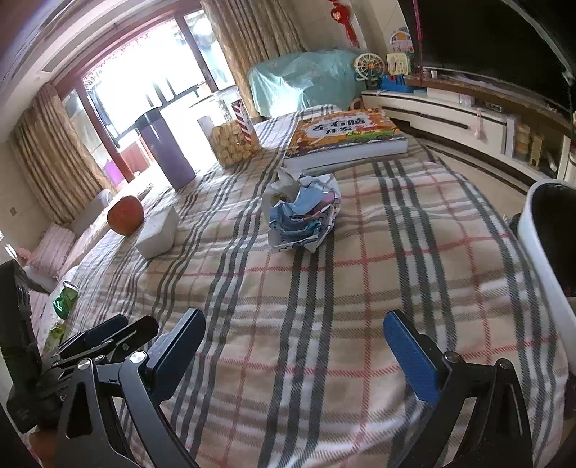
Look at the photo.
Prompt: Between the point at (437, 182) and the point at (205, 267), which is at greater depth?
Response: The point at (205, 267) lies farther out.

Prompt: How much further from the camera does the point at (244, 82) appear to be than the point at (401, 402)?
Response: The point at (244, 82) sits 172.0 centimeters further back.

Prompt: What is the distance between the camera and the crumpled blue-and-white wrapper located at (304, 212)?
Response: Approximately 17.1 centimeters.

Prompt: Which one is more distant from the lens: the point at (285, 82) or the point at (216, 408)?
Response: The point at (285, 82).

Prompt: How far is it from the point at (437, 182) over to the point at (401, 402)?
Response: Estimated: 18.3 centimeters.

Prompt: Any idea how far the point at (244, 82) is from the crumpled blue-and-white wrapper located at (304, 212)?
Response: About 239.8 centimeters.

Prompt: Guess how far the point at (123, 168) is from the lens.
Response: Its depth is about 184.9 centimeters.

